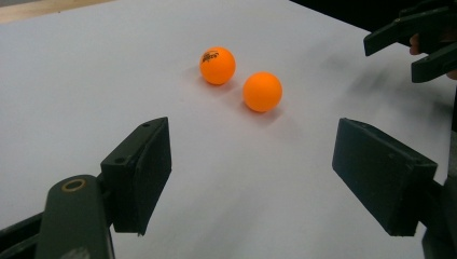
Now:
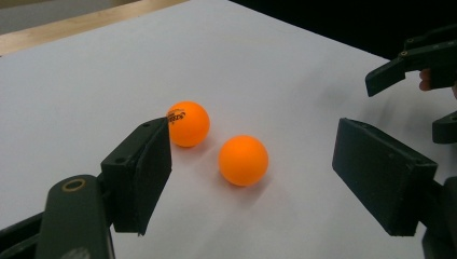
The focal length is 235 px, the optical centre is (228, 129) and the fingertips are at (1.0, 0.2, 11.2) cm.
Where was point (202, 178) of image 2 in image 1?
[228, 107]
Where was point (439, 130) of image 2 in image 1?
[416, 70]
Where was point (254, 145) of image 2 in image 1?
[272, 80]
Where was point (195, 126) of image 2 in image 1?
[225, 67]
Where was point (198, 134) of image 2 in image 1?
[227, 73]
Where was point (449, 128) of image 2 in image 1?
[423, 68]
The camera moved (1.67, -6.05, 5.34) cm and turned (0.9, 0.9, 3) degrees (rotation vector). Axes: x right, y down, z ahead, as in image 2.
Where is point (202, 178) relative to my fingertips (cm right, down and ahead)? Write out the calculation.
In image 1: (228, 107)
Lens distortion: small
Corrected for the turn = (228, 107) rotated by (-0.9, -0.9, -3) degrees = (223, 111)
Shift in y = 111 - 178 = -67 px
Pixels from centre = 111 - 129 = -18 px
Depth = (focal length · move down - pixels from centre · move ahead) / shift = (235 · (-6.05) - (-18) · 5.34) / (-67) = (-1421.75 - (-96.12)) / (-67) = -1325.63 / (-67) = 19.8 cm
Right of the camera = (x - centre x) · depth / focal length = (202 - 228) · 19.8 / 235 = -2.2 cm
Down from the camera = (y - centre y) · depth / focal length = (178 - 129) · 19.8 / 235 = 4.1 cm
Offset = (right, down, depth) - fingertips = (-2.2, 4.1, 19.8) - (1.0, 0.2, 11.2) = (-3.2, 3.9, 8.6) cm
Would closing now pinch that exact spot? no
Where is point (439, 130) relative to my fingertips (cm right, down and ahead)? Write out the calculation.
In image 1: (416, 70)
Lens distortion: small
Corrected for the turn = (416, 70) rotated by (-0.9, -0.9, -3) degrees = (406, 65)
Shift in y = 65 - 130 = -65 px
Pixels from centre = 65 - 129 = -64 px
Depth = (focal length · move down - pixels from centre · move ahead) / shift = (235 · (-6.05) - (-64) · 5.34) / (-65) = (-1421.75 - (-341.76)) / (-65) = -1079.99 / (-65) = 16.6 cm
Right of the camera ≈ 15.1 cm
Down from the camera ≈ 0.0 cm
Offset = (right, down, depth) - fingertips = (15.1, 0.0, 16.6) - (1.0, 0.2, 11.2) = (14.1, -0.2, 5.4) cm
Would closing now pinch that exact spot? no
